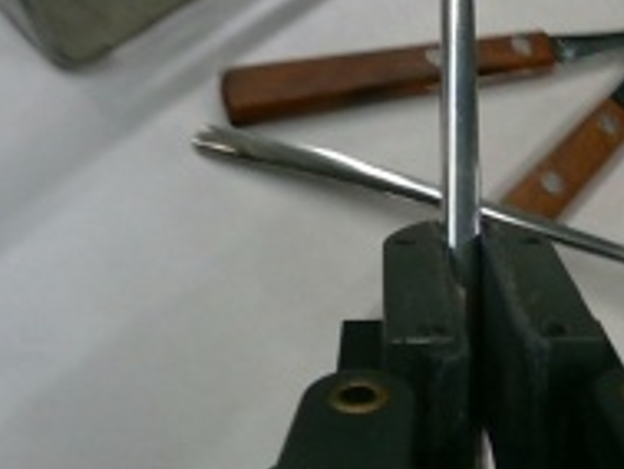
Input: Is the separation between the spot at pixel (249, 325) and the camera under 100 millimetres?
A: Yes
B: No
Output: B
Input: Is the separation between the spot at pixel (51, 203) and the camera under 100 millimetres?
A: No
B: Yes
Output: A
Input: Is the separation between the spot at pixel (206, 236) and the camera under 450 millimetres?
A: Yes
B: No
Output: A
